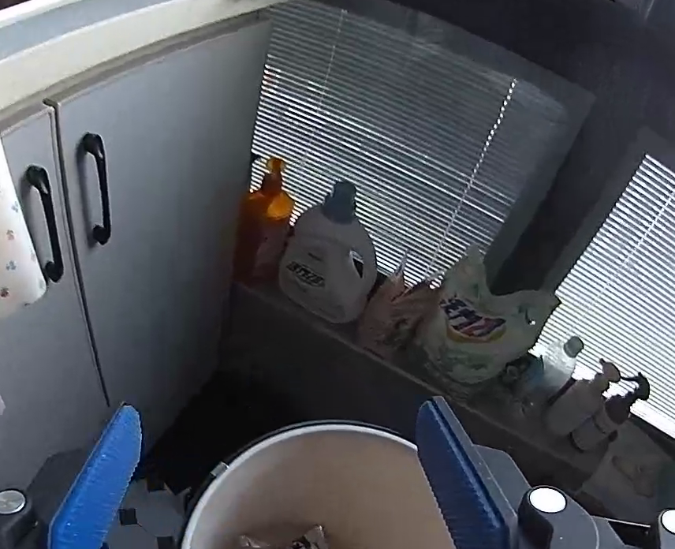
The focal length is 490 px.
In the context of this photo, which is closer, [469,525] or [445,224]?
[469,525]

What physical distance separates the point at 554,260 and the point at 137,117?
635 mm

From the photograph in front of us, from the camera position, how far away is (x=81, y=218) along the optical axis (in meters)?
0.396

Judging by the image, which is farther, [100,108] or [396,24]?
[396,24]

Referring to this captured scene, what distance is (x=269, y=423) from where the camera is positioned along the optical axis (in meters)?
1.079

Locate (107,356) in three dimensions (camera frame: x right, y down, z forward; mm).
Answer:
(-286, 103, 554)

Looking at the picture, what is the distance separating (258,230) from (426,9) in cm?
44.8

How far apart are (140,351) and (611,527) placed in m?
0.656

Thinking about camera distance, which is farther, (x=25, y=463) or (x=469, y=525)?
(x=25, y=463)

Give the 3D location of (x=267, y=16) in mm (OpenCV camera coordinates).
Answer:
(-76, -311, 523)

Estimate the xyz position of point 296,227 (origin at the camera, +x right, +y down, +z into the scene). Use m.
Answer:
(-0.067, -0.078, 0.806)

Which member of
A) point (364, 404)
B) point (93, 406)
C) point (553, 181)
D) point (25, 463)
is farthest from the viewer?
point (364, 404)

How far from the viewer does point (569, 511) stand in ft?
0.233

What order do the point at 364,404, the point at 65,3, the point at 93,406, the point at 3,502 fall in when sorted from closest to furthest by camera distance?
the point at 3,502, the point at 65,3, the point at 93,406, the point at 364,404

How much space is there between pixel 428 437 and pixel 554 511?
0.040 m

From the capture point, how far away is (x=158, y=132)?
44.3 centimetres

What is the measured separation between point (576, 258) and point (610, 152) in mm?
184

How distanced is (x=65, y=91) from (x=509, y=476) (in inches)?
14.48

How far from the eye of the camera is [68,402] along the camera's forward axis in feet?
1.694

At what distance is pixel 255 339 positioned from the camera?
0.932 meters

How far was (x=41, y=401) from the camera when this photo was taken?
455 millimetres

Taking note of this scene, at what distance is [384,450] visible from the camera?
387mm

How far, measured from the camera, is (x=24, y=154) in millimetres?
296
